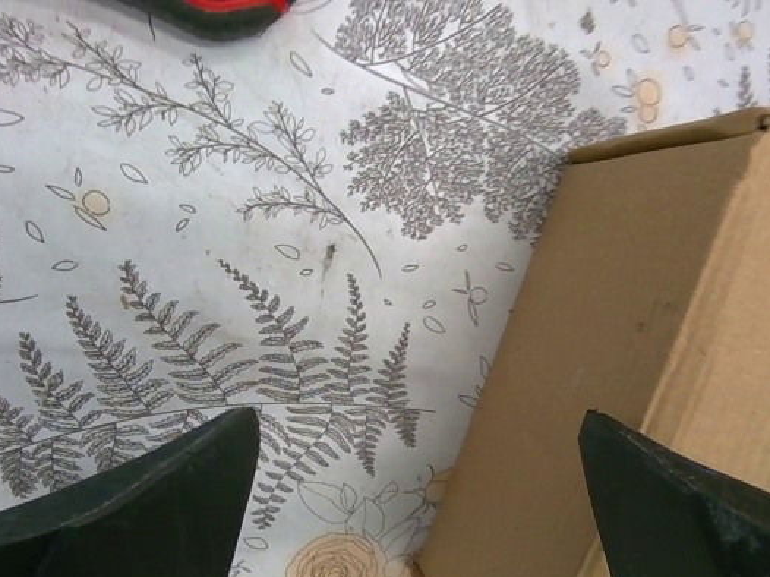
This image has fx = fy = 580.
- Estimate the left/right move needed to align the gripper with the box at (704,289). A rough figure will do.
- Right 7 centimetres.
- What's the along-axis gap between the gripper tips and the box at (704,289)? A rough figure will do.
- Approx. 2 centimetres.
